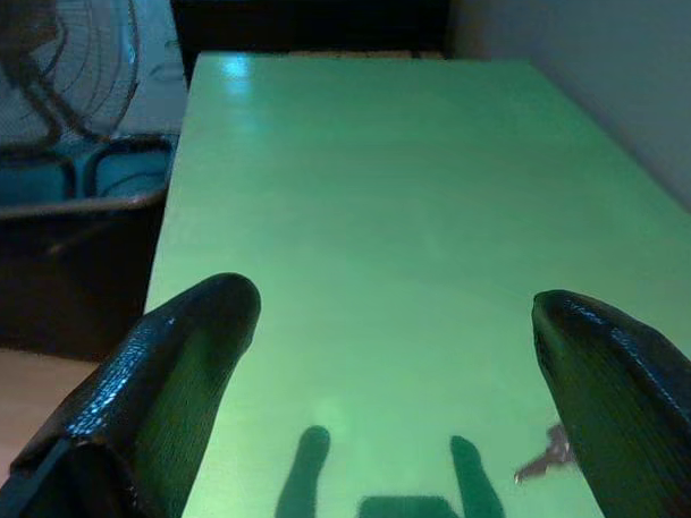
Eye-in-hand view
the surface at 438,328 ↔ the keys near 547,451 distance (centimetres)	9.0
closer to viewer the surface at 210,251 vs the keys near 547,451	keys near 547,451
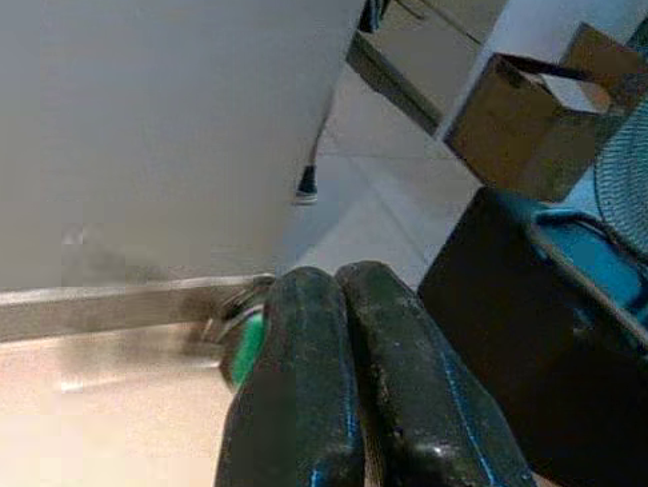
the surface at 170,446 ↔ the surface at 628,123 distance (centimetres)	84.7
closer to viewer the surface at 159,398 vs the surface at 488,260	surface at 159,398
